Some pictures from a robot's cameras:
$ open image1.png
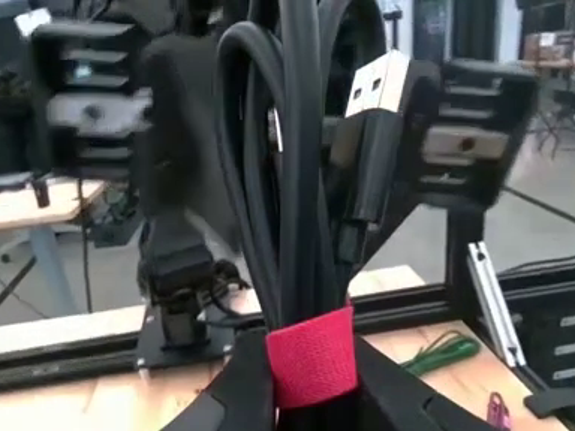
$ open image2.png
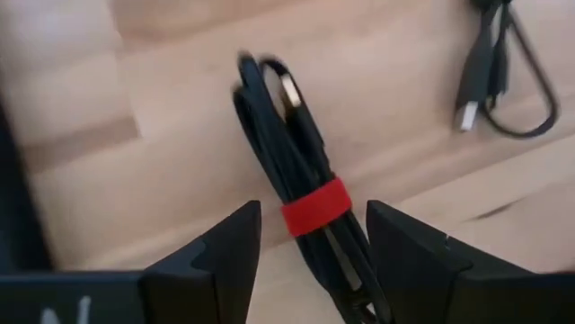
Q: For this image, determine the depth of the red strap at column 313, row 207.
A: 11.9 cm.
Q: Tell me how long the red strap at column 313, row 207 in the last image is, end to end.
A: 2.9 cm.
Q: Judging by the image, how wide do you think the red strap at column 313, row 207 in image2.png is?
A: 1.5 cm.
